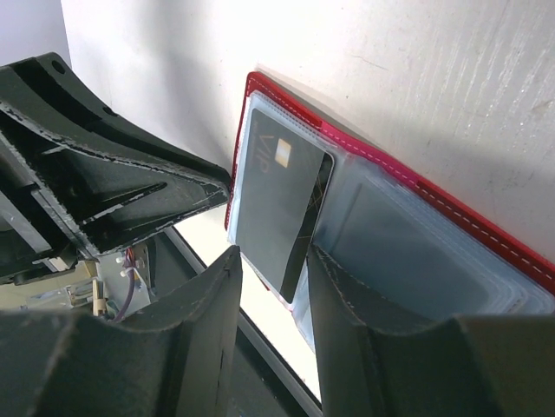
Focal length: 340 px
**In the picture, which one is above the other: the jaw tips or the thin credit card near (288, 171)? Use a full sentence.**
The thin credit card near (288, 171) appears above the jaw tips in the picture.

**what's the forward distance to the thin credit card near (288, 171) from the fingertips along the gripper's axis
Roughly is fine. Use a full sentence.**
Looking down the gripper's axis, the fingertips are behind the thin credit card near (288, 171) by 3 cm.

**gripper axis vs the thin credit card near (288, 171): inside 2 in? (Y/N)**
Y

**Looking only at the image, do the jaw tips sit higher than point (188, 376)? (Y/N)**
Y.

